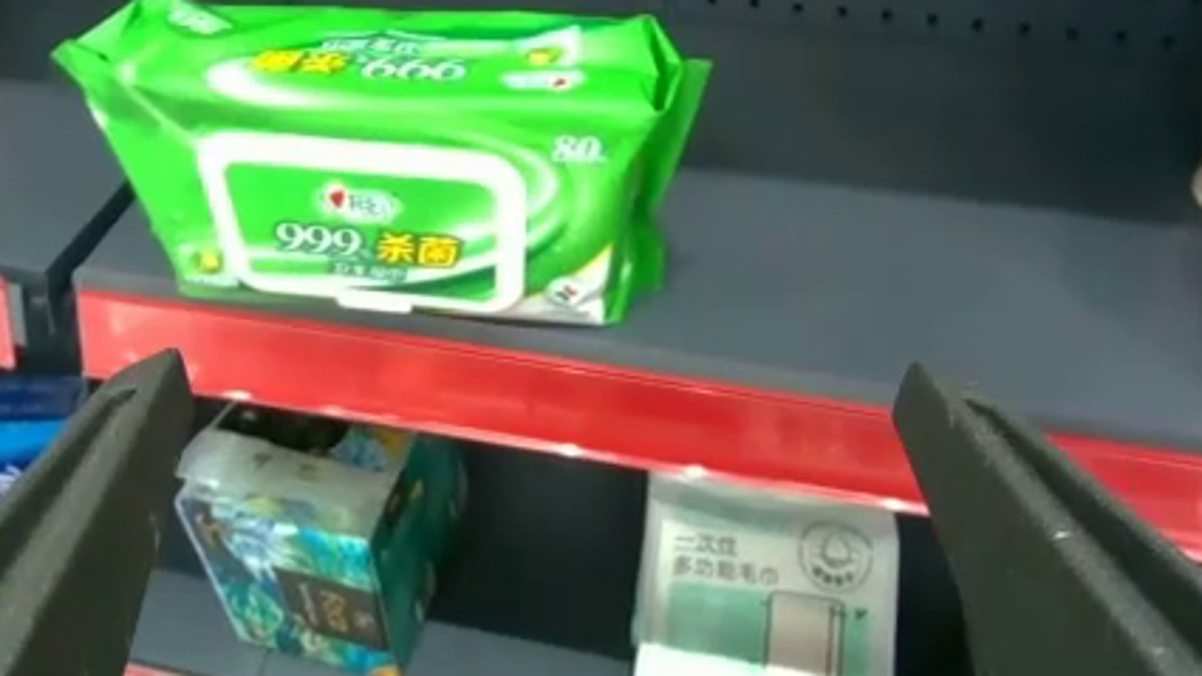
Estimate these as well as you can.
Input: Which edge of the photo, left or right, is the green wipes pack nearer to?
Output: left
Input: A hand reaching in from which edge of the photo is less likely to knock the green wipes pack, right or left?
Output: right
